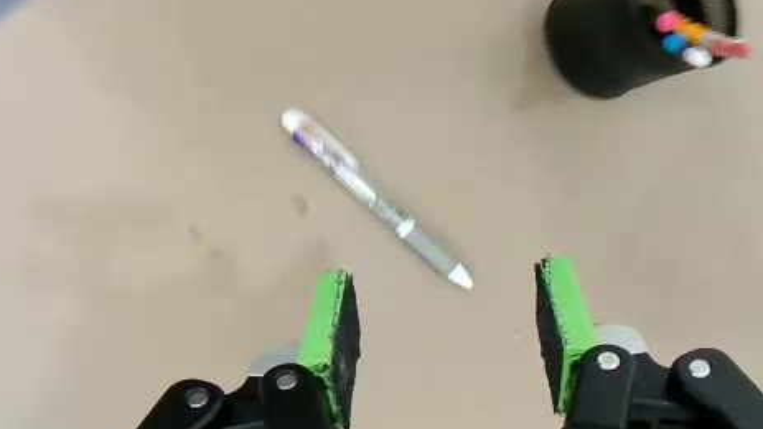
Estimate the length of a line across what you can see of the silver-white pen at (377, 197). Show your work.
True size ≈ 14.4 cm
Endpoints: (284, 111), (472, 286)
Size in the image = √((472 − 284)² + (286 − 111)²) = 257 px
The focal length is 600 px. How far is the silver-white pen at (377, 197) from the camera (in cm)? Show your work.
Depth = focal length × true size ÷ size in the image = 600 × 14.4 ÷ 257 = 33.6 cm
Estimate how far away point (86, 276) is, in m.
0.28
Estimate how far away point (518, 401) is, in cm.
34.1
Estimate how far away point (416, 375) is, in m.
0.33
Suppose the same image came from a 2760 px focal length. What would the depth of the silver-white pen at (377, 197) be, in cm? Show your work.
Depth = focal length × true size ÷ size in the image = 2760 × 14.4 ÷ 257 = 154.6 cm
